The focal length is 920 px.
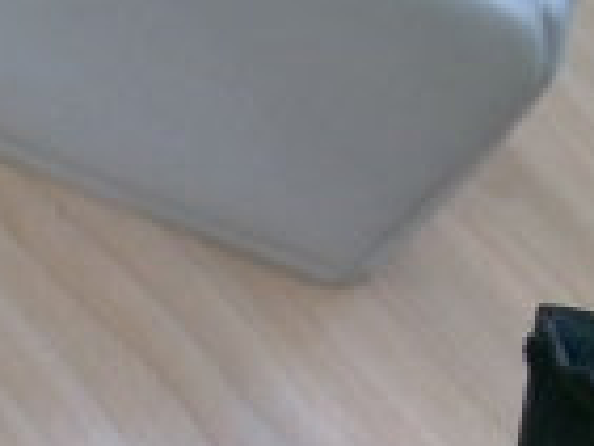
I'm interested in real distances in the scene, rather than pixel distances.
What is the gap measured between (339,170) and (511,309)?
0.084 m

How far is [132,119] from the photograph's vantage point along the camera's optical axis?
0.195 metres

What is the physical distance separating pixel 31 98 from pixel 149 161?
3.0 cm

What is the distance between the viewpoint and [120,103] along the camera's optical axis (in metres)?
0.192

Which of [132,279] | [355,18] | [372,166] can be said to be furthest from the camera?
[132,279]

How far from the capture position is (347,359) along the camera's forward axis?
224 millimetres

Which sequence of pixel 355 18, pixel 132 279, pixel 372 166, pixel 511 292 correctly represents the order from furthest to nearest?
1. pixel 511 292
2. pixel 132 279
3. pixel 372 166
4. pixel 355 18

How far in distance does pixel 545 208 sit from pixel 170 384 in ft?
0.441

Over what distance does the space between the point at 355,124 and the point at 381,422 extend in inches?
2.96

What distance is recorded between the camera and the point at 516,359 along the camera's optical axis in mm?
246

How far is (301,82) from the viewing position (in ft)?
0.577

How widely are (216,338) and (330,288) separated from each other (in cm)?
3.6

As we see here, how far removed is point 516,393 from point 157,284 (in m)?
0.095

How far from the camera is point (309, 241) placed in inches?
8.62

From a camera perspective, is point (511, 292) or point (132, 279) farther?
point (511, 292)

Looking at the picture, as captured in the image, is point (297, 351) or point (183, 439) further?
point (297, 351)

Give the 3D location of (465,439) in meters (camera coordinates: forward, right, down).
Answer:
(0.225, 0.039, 0.052)

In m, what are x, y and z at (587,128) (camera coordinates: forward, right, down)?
(0.314, 0.090, -0.029)

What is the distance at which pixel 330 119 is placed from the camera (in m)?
0.183

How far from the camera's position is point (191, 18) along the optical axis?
168mm

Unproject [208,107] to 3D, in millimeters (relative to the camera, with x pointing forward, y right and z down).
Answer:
(187, -18, -23)

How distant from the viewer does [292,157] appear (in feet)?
0.639

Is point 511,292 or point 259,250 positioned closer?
point 259,250
